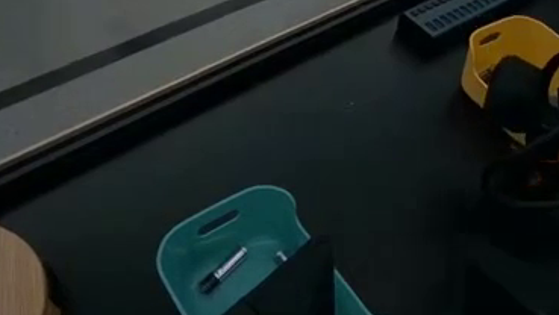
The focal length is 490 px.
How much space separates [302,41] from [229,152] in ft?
0.51

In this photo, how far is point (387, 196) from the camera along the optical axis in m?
0.43

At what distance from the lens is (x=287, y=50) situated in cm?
52.1

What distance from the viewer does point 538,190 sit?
404 mm

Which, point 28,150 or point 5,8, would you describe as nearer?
point 28,150

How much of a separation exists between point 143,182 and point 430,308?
260 mm

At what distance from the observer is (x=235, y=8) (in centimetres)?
194.9

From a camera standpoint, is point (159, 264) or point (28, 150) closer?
point (159, 264)

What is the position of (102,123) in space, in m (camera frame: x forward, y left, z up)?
(0.449, 0.151, 0.029)

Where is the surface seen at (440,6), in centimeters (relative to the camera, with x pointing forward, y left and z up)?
(56.3, -19.0, 17.8)

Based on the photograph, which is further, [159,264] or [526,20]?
[526,20]

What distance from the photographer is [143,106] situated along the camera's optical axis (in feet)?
1.52

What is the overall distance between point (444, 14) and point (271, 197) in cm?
33.8

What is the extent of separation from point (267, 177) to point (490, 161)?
0.704 feet

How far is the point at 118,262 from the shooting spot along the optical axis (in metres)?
0.39

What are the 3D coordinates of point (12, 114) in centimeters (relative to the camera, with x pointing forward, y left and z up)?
(157.0, 78.0, 12.6)

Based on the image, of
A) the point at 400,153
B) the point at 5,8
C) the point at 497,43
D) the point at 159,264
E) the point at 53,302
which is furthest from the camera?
the point at 5,8

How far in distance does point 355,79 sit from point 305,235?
0.22 metres

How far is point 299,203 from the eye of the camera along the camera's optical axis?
423 millimetres

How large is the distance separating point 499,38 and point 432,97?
0.10 metres

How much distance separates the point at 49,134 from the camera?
1531 millimetres

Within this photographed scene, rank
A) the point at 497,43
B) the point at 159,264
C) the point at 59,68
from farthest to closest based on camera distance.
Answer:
the point at 59,68 > the point at 497,43 > the point at 159,264

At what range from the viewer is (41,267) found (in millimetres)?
353
